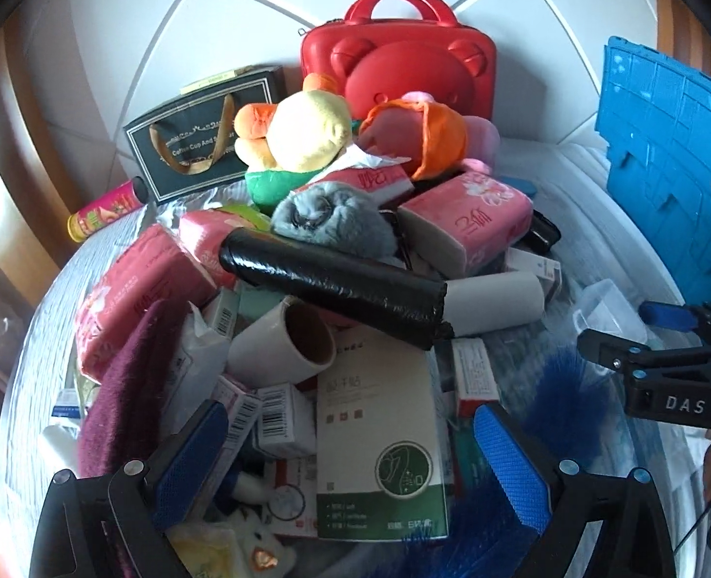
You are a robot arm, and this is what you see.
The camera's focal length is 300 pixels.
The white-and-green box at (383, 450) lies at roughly 14 cm from the camera.
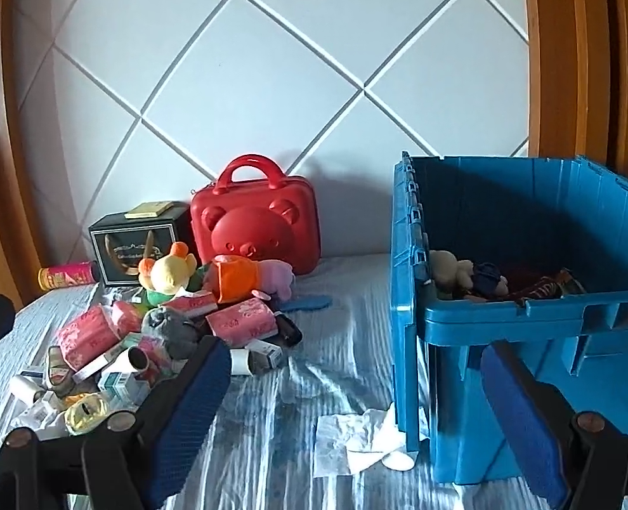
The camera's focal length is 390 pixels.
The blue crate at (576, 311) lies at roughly 24 cm from the camera.
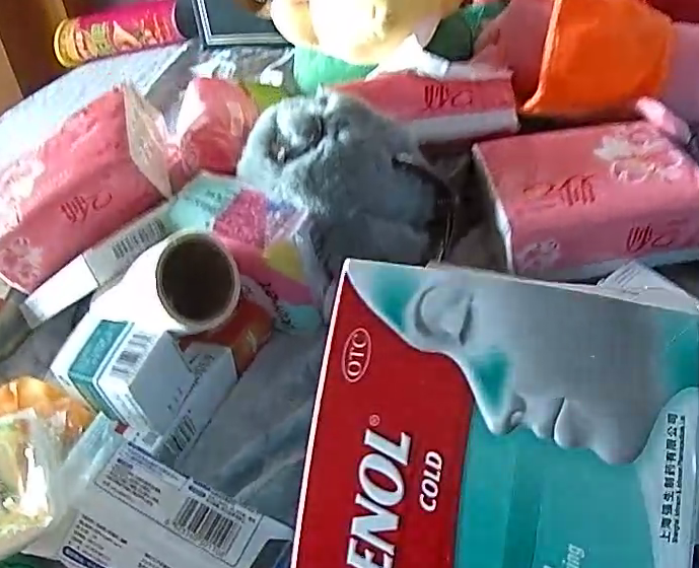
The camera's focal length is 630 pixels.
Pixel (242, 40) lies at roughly 65 cm from the camera.
